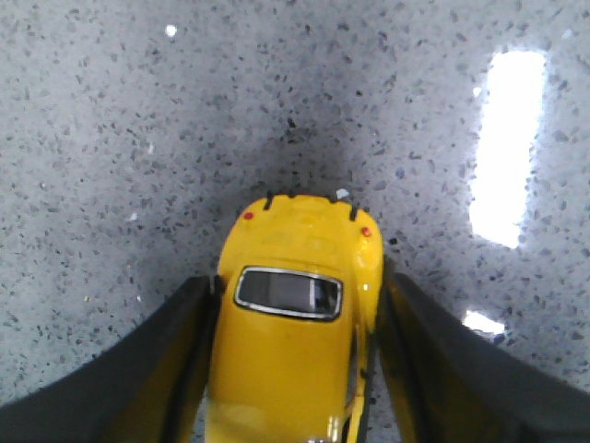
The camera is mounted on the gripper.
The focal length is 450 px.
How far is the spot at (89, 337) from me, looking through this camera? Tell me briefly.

Approximately 16.5 cm.

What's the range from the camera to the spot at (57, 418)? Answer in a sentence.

I'd say 6.1 cm.

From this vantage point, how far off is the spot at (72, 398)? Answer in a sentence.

I'd estimate 6.7 cm.

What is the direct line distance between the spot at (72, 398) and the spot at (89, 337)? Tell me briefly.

Roughly 10.9 cm in a straight line.

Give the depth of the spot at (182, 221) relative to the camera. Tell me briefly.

Somewhere near 15.1 cm.

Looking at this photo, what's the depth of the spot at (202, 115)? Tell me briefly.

14.4 cm.

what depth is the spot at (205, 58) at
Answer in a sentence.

It's about 14.1 cm away.

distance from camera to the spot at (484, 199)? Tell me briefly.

Maybe 12.9 cm.

